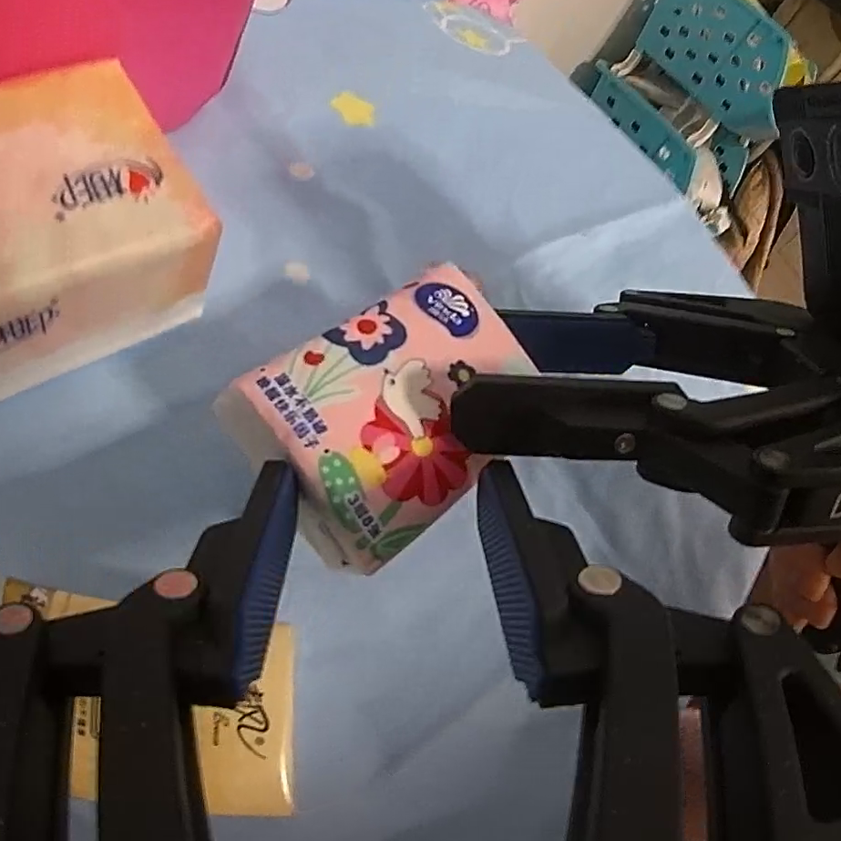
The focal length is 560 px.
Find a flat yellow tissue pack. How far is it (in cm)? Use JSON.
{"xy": [264, 749], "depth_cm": 10.1}
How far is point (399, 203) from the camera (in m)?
0.248
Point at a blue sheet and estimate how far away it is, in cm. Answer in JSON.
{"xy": [410, 175], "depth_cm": 26.2}
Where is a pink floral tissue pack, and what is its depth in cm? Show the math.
Location: (374, 412)
Endpoints: (332, 327), (455, 503)
Apparent size = √((455 − 332)² + (503 − 327)²) = 215 px
Actual size ≈ 5.1 cm
Distance = focal length × actual size ÷ apparent size = 560 × 5.1 ÷ 215 = 13.3 cm
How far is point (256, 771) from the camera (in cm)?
9.8
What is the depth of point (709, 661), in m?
0.061
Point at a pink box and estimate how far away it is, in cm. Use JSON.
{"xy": [0, 29], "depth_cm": 11.8}
